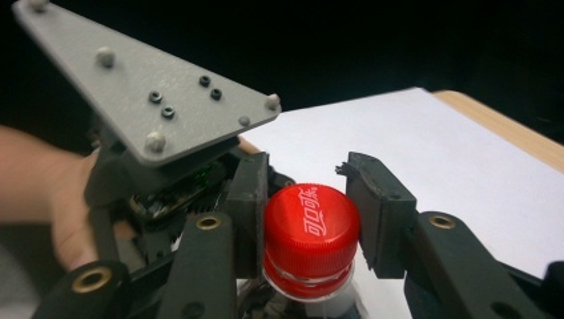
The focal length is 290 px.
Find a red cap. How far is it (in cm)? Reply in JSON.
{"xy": [311, 222], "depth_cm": 8.2}
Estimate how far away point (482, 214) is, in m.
0.325
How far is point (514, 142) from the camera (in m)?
0.437
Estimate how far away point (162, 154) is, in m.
0.093
